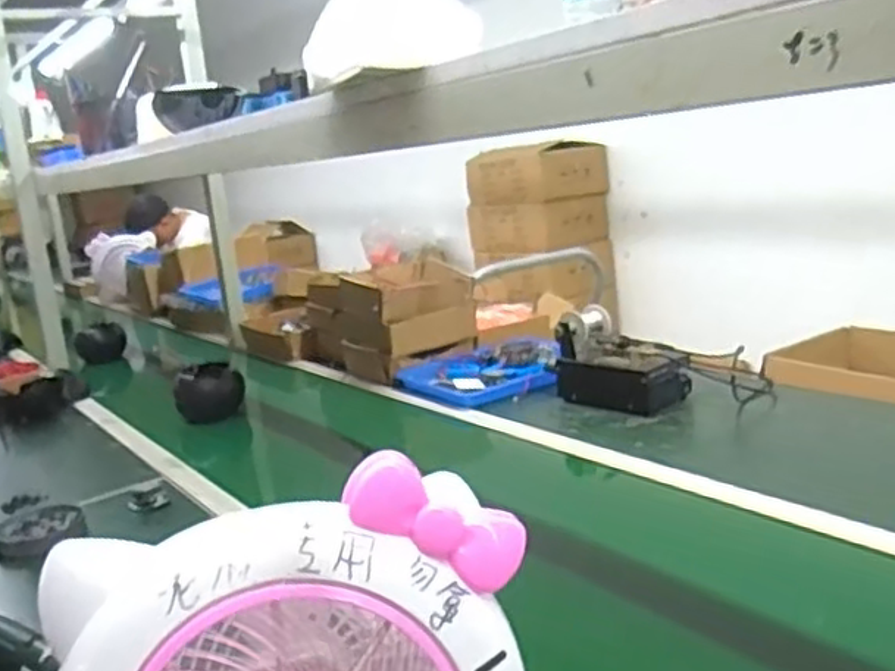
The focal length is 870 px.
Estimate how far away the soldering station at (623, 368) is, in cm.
138.7
